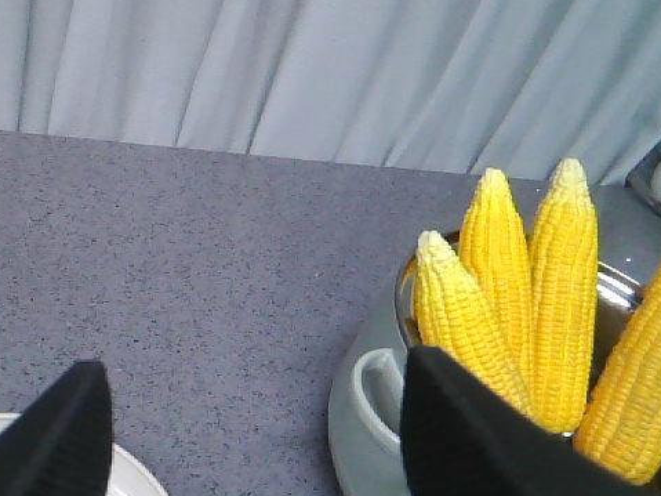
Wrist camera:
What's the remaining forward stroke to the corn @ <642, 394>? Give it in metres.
0.186 m
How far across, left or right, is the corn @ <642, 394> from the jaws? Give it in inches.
7.7 in right
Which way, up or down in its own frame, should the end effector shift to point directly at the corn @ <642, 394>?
down
